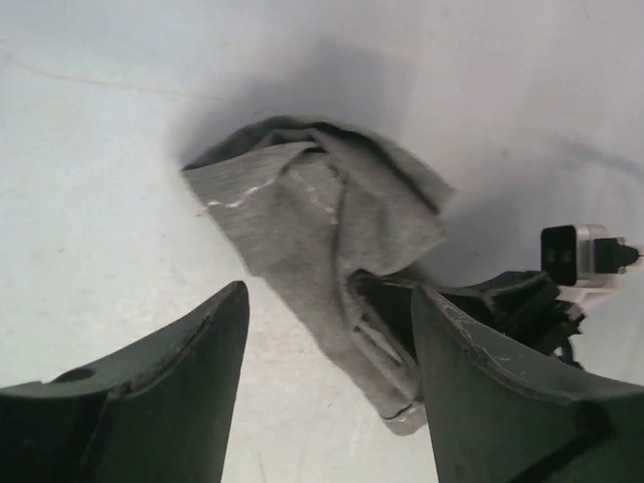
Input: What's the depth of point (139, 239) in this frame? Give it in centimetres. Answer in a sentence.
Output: Measured from the camera, point (139, 239) is 24.1 centimetres away.
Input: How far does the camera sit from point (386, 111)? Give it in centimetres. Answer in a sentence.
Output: The distance between the lens and point (386, 111) is 26.6 centimetres.
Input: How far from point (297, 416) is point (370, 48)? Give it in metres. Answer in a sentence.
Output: The Euclidean distance from point (370, 48) to point (297, 416) measures 0.255 metres.
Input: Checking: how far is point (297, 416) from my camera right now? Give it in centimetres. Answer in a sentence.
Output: Looking through the camera, point (297, 416) is about 32.0 centimetres away.
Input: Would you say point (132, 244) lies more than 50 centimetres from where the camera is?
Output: Nope.
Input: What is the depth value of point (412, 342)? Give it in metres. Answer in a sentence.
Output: Point (412, 342) is at a depth of 0.260 metres.
